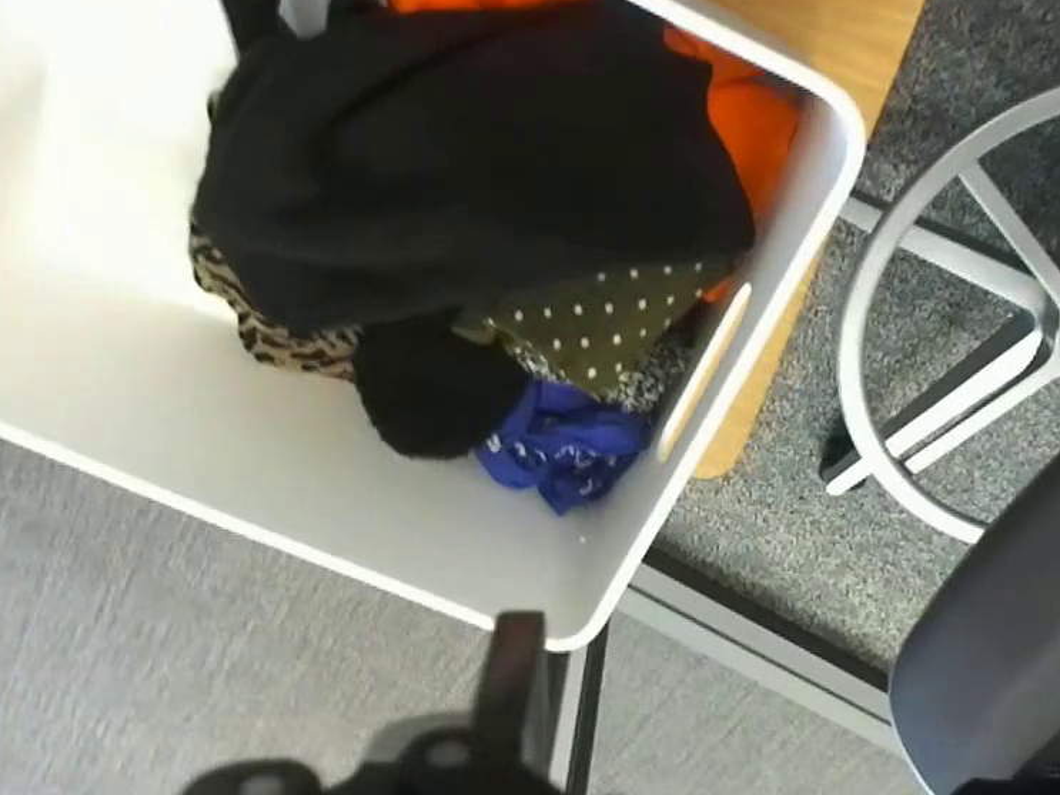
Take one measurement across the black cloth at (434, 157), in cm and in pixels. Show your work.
Actual size ≈ 25.0 cm
Endpoints: (192, 209), (705, 100)
Size in the image = √((705 − 192)² + (209 − 100)²) = 524 px
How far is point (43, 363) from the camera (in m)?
0.528
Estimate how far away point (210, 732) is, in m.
1.983
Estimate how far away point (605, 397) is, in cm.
53.9
